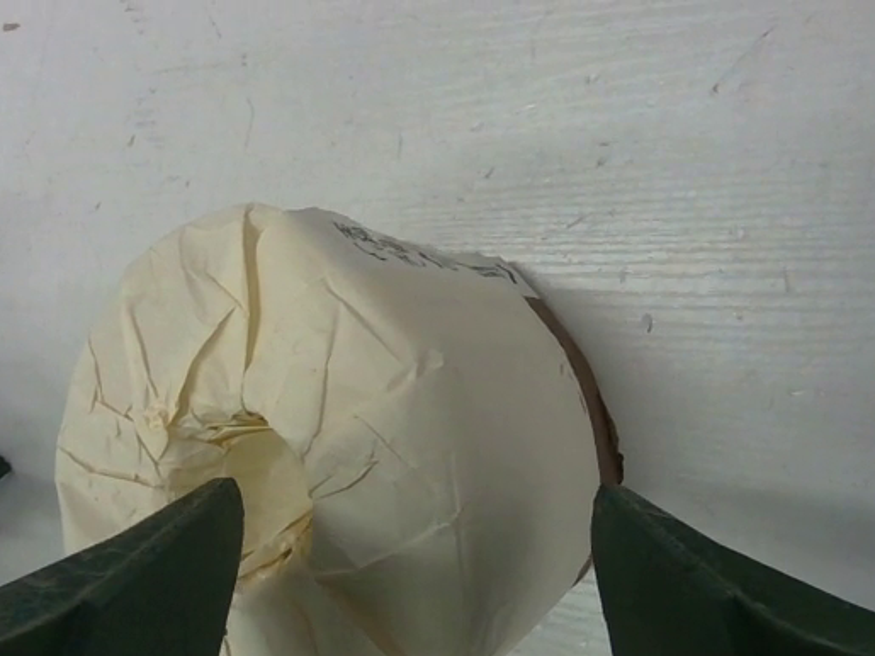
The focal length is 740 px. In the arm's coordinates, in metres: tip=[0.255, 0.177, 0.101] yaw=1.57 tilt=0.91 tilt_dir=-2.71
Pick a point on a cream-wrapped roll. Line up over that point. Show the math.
Cream-wrapped roll: at (321, 361)
Spot straight below the gripper: (414, 497)
Error right in the image ~ -0.008 m
Error up in the image ~ 0.028 m
Image right, in the arm's axes = (cos(yaw), sin(yaw)) = (cos(1.57), sin(1.57)) = (0.001, 1.000)
Image up, in the arm's axes = (-sin(yaw), cos(yaw)) = (-1.000, 0.001)
Move = error right * image right + error up * image up = -0.008 * (0.001, 1.000) + 0.028 * (-1.000, 0.001) = (-0.028, -0.008) m
Goal = tip + move = (0.255, 0.177) + (-0.028, -0.008) = (0.227, 0.169) m
Length of the move = sqrt((-0.028)**2 + (-0.008)**2) = 0.029 m
Lined up before moving (within 0.02 m)? 0.029 >= 0.02, so no
